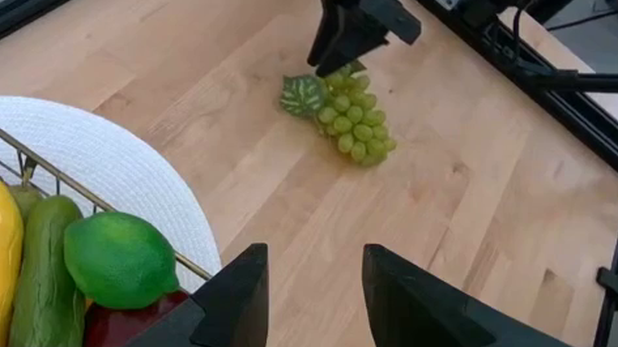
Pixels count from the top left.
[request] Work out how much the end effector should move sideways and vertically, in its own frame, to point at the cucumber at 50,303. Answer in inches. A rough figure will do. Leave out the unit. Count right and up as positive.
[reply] (-5, -3)
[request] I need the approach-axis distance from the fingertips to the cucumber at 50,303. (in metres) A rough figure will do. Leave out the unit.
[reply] 0.10
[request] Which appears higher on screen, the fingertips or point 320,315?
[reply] the fingertips
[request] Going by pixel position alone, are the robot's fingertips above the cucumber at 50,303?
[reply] yes
